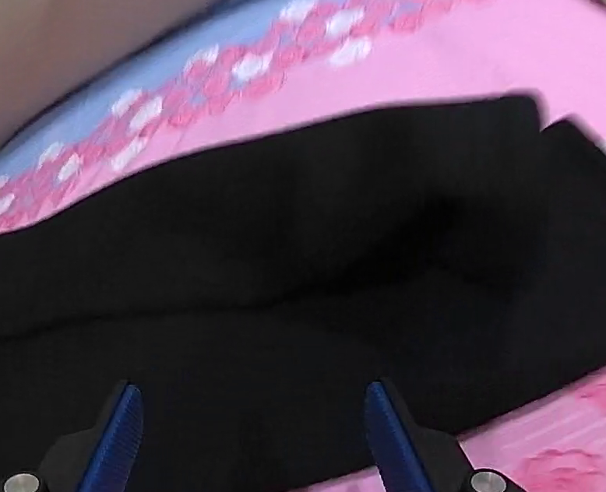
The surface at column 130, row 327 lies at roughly 20.6 cm from the camera.
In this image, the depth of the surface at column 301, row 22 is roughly 40.5 cm.
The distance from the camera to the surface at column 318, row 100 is 31.1 cm.
